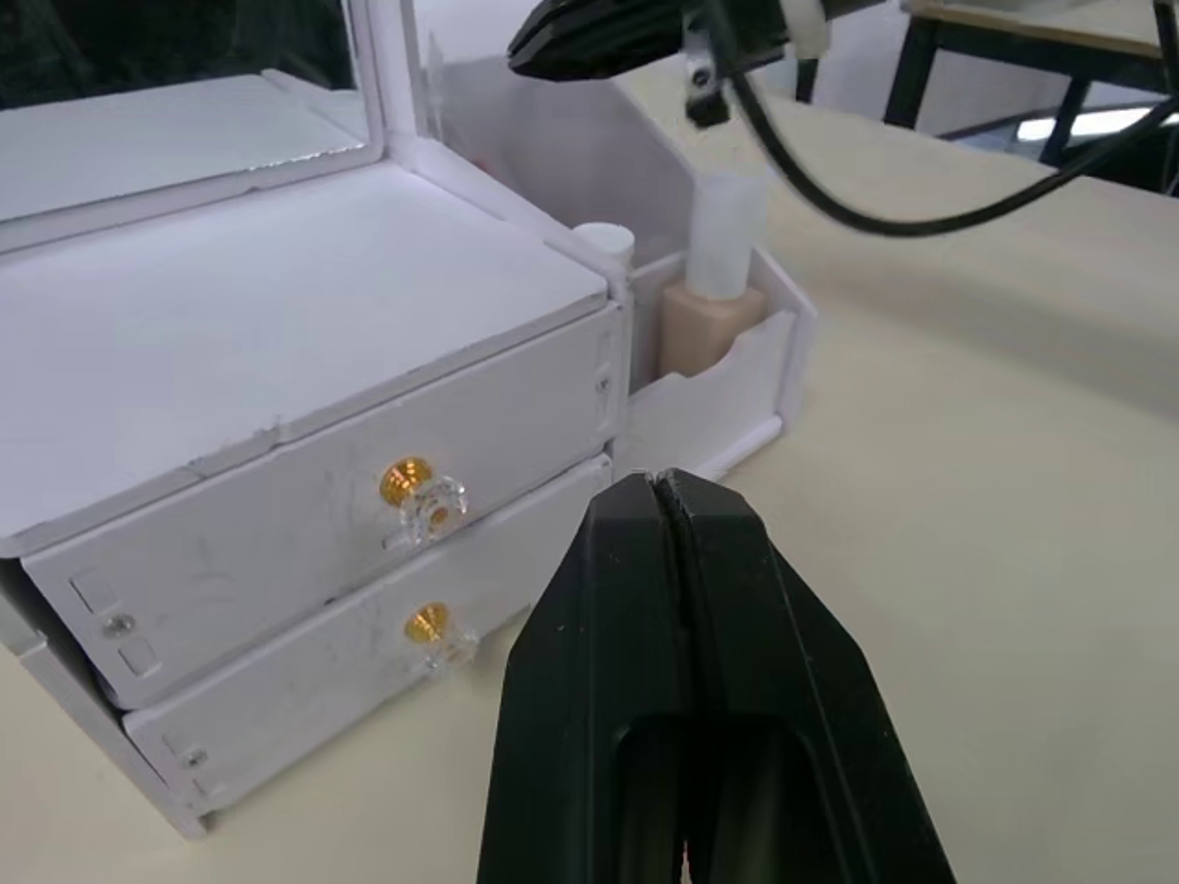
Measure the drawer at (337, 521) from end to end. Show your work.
Real span: about 14.6 cm
Endpoints: (76, 635), (618, 399)
Apparent span = sqrt((618 - 76)^2 + (635 - 399)^2) = 591 px
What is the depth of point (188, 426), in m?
0.165
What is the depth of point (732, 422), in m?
0.303
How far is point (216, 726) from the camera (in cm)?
17.9
